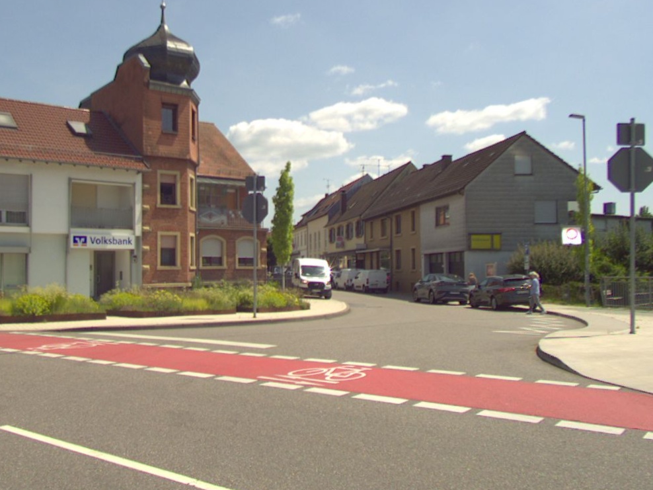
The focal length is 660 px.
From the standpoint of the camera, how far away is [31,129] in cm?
2764

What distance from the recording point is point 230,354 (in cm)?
1145

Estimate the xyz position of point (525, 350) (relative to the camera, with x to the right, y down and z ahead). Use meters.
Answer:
(3.43, 1.83, 12.57)

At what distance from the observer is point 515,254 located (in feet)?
140

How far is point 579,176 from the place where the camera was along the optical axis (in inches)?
1421

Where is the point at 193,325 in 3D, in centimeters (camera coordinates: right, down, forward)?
(-351, 206, 1714)

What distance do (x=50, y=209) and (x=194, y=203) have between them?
8.15 metres

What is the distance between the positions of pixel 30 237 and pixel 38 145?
3905mm

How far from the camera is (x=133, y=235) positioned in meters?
28.8

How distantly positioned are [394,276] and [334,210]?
1037 inches

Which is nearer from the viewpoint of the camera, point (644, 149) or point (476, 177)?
point (644, 149)

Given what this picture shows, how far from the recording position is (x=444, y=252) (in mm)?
44931

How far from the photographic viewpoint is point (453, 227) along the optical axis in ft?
143

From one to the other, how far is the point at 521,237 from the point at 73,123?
27002mm

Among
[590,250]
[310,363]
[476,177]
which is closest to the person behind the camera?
[310,363]

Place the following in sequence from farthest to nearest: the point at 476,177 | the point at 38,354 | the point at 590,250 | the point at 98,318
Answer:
the point at 476,177 > the point at 590,250 > the point at 98,318 > the point at 38,354

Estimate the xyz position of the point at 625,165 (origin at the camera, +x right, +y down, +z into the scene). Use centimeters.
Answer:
(592, -156, 1485)

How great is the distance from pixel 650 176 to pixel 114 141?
2274 cm

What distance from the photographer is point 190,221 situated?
3170cm

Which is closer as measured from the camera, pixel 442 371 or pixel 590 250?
pixel 442 371

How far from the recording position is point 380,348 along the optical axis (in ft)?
41.6

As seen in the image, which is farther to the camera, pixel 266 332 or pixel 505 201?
pixel 505 201

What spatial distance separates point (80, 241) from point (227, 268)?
900cm
